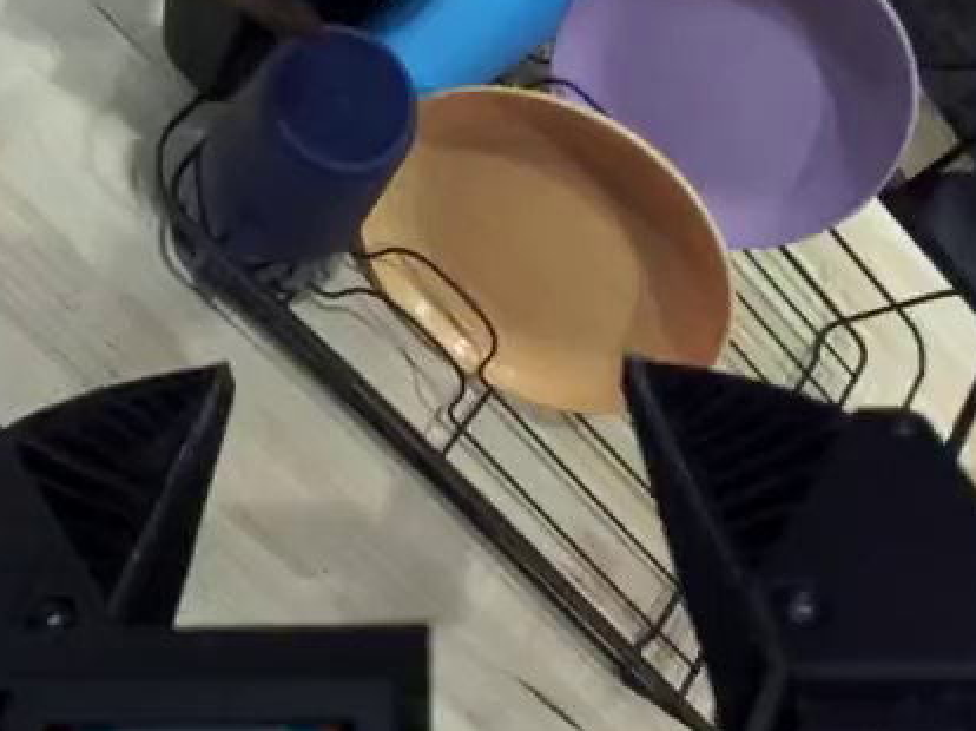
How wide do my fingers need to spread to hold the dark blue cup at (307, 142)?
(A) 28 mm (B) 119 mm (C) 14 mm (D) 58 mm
(D) 58 mm
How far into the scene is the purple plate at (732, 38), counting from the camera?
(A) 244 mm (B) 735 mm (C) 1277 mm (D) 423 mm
(D) 423 mm
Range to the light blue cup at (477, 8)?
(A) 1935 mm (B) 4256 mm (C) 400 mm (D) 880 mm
(C) 400 mm
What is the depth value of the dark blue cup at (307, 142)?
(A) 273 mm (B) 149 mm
(A) 273 mm
